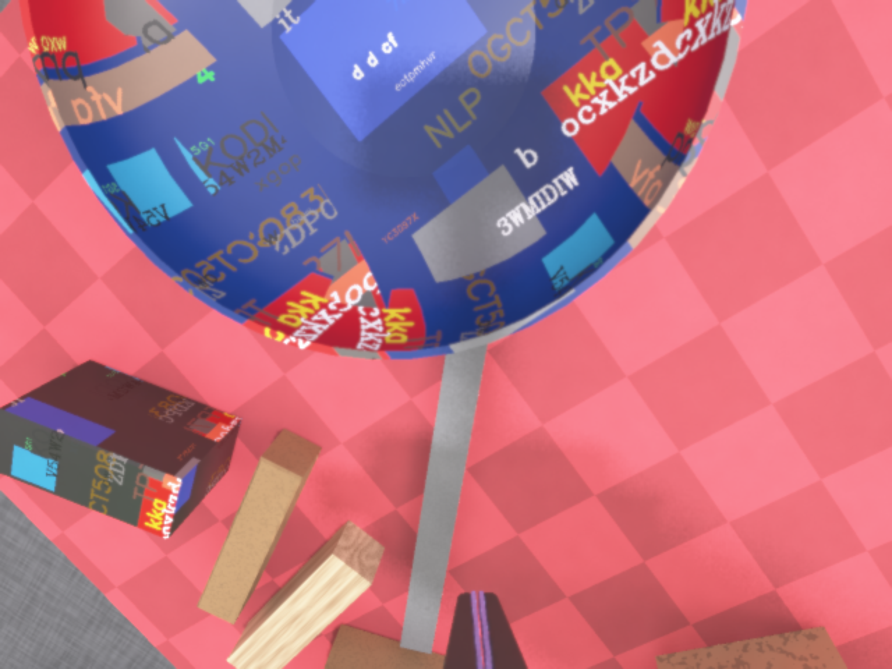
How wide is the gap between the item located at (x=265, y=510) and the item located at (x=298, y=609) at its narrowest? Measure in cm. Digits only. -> 0.8
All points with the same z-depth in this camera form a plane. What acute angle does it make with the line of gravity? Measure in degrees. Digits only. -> 69
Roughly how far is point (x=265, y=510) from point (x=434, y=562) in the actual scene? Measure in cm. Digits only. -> 6.0
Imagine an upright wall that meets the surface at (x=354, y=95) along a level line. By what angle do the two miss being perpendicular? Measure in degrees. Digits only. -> 0
